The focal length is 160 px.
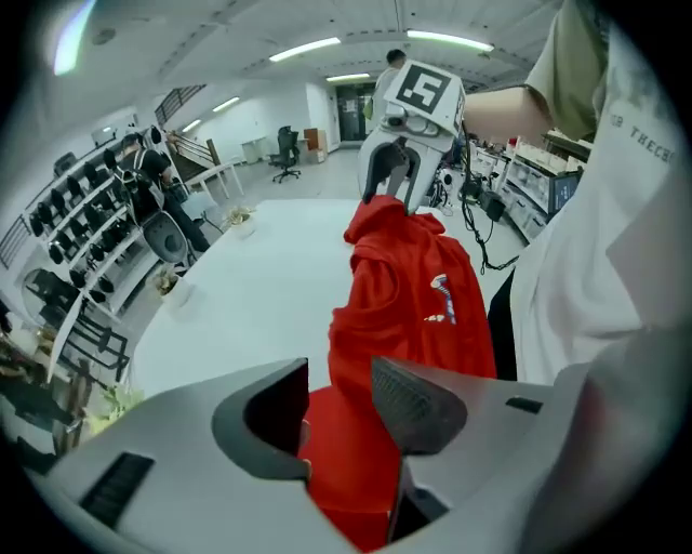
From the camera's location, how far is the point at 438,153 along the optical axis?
0.154 m

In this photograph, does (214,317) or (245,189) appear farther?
(245,189)

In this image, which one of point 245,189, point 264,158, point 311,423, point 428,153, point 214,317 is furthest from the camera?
point 264,158

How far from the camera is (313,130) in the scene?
3.650 meters

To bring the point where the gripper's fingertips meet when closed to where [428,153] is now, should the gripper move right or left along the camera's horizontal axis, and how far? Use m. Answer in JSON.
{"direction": "right", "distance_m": 0.099}

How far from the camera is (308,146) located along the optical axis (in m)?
3.991

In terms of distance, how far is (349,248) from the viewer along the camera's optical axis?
1.060 feet

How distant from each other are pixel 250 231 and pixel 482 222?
8.798 feet

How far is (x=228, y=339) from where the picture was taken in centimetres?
20.8

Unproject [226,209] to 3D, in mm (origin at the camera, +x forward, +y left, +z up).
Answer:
(2529, 2160, 1263)

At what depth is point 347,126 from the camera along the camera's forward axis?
503.6cm

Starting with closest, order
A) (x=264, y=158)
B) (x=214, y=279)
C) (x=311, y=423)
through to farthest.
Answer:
(x=311, y=423)
(x=214, y=279)
(x=264, y=158)

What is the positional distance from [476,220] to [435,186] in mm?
766

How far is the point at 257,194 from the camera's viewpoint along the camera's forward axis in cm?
284.9

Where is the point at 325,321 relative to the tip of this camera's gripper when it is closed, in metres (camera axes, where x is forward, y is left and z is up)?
(0.113, 0.031, -0.010)

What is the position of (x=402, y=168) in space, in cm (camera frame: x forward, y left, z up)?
(21.4, -9.2, 16.7)

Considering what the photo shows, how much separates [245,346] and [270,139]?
6075 millimetres

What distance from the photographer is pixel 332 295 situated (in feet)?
0.825

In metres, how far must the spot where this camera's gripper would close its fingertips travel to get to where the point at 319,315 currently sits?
0.128

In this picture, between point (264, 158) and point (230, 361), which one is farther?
point (264, 158)

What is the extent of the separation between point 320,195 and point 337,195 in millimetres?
288

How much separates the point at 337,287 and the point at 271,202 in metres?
0.435

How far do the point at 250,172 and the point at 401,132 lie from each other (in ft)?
18.776

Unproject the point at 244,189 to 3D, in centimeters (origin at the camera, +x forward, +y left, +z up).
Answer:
(314.2, 223.6, 200.0)

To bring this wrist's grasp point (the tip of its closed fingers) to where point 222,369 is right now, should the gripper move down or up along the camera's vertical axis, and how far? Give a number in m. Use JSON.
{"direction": "down", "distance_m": 0.076}

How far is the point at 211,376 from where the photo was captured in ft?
0.559

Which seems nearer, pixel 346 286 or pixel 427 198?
pixel 346 286
